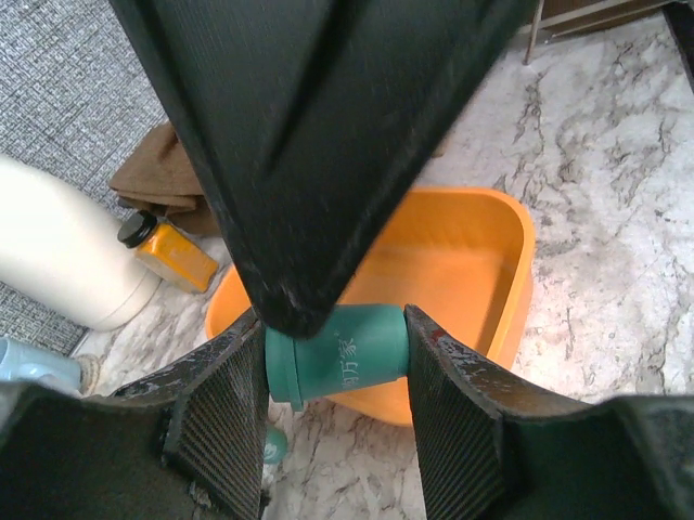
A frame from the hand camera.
Taking its longest dimension, the small amber bottle at (159, 246) measures about 111 millimetres.
Measured in 3D, the distance from the brown cloth at (155, 181) to the small amber bottle at (159, 246) is 73 millimetres.
To grasp the small amber bottle at (159, 246), the gripper must open about 53 millimetres.
